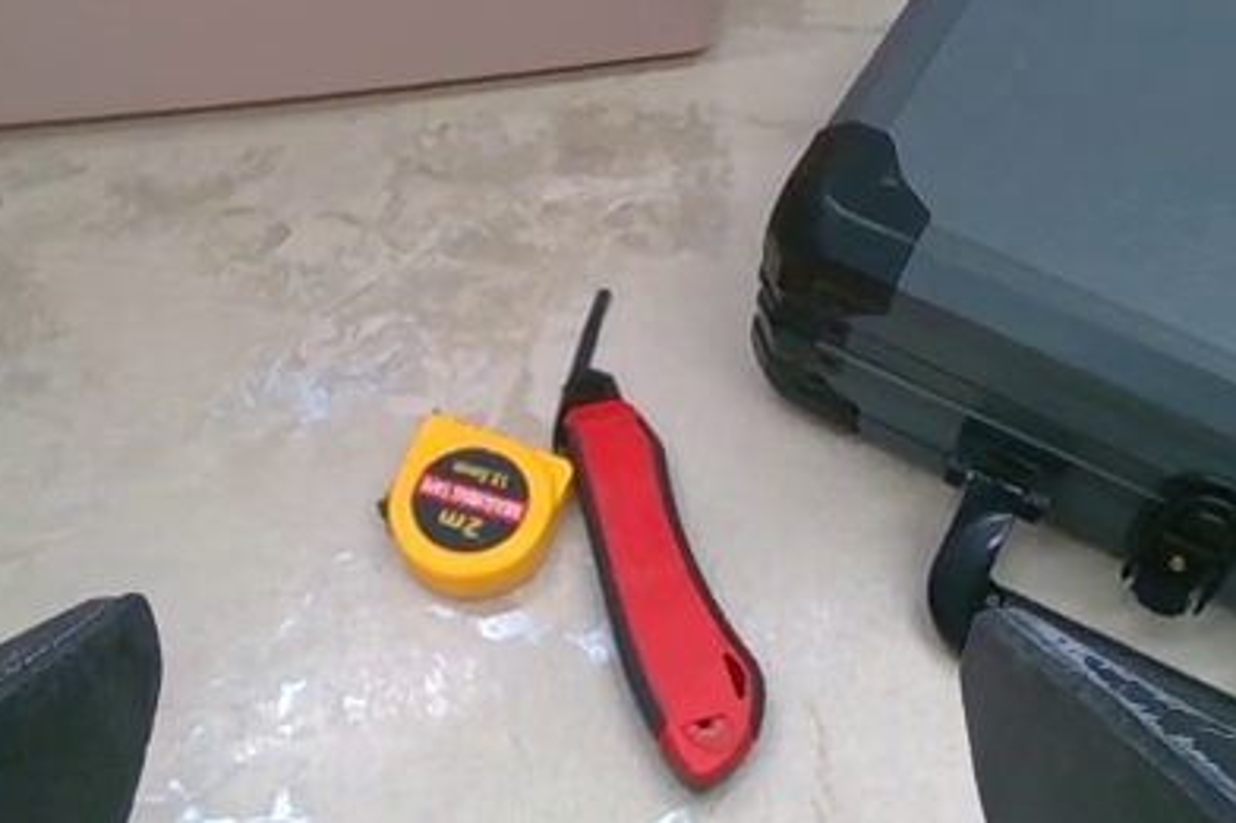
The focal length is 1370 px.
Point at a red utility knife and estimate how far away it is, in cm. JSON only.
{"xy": [695, 682], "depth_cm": 43.2}
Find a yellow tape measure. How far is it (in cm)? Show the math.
Location: (483, 490)
Edges: (437, 591), (502, 437)
Span in the image = sqrt((502 - 437)^2 + (591 - 437)^2) = 167 px
Real span ≈ 5.8 cm
Distance from the camera = focal length * real span / span in the image = 1370 * 5.8 / 167 = 47.6 cm
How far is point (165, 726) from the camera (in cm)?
44.7
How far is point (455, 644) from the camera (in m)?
0.46
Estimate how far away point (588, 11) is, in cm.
55.4
